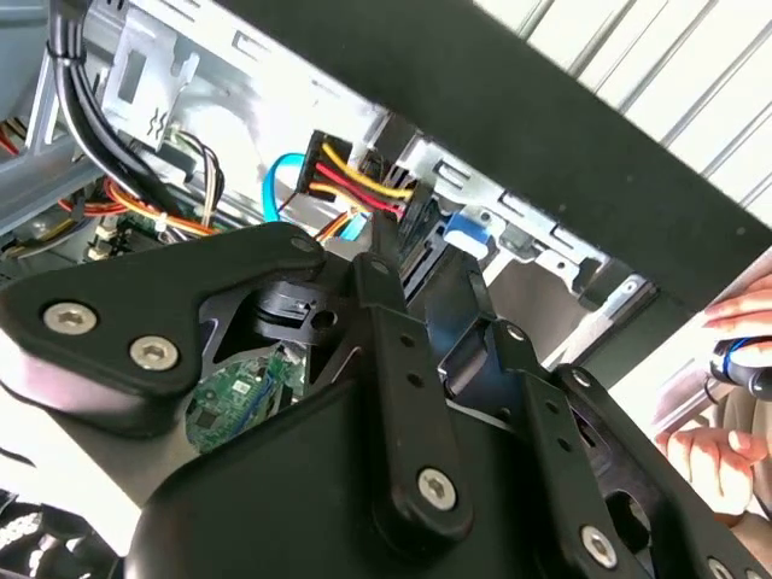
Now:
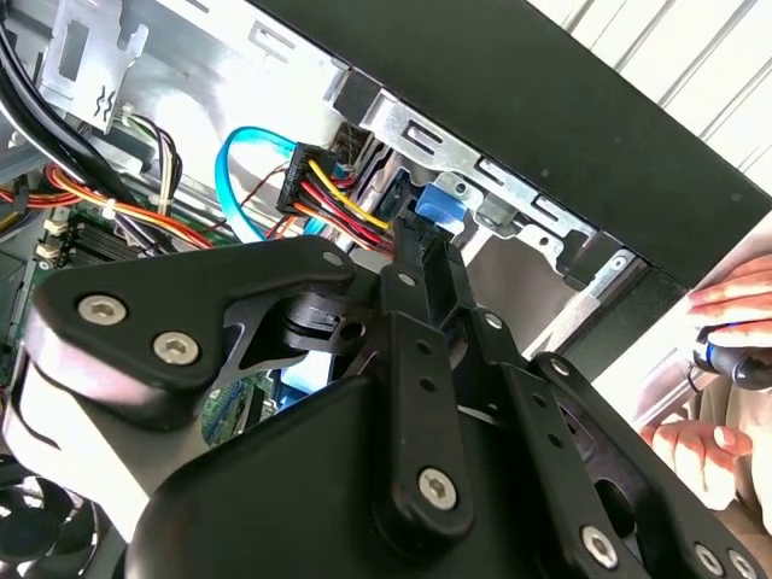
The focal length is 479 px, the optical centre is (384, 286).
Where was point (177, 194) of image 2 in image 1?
[219, 205]
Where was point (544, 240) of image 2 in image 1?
[561, 265]
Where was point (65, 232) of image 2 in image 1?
[114, 237]
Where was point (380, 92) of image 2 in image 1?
[415, 134]
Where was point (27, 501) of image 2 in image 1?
hidden
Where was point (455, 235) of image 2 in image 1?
[479, 259]
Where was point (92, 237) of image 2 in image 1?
[137, 241]
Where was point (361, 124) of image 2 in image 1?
[397, 162]
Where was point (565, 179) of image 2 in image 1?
[580, 213]
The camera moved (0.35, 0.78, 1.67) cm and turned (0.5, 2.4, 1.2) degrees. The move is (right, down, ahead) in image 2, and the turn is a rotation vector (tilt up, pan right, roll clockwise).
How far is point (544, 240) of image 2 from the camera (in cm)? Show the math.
In image 1: (561, 265)
Lens distortion: small
Without the rotation = (561, 265) rotated by (-0.5, -2.4, -1.2) degrees = (538, 266)
Shift in y = 266 − 240 = 26 px
Pixels from centre = 266 − 286 = -20 px
Depth = (focal length × move down − pixels from centre × move ahead) / shift = (479 × 0.78 − (-20) × 1.67) / 26 = (373.62 − (-33.4)) / 26 = 407.02 / 26 = 15.7 cm
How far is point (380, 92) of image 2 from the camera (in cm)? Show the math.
In image 1: (415, 134)
Lens distortion: small
Without the rotation = (415, 134) rotated by (-0.5, -2.4, -1.2) degrees = (392, 138)
Shift in y = 138 − 92 = 46 px
Pixels from centre = 138 − 286 = -148 px
Depth = (focal length × move down − pixels from centre × move ahead) / shift = (479 × 0.78 − (-148) × 1.67) / 46 = (373.62 − (-247.16)) / 46 = 620.78 / 46 = 13.5 cm
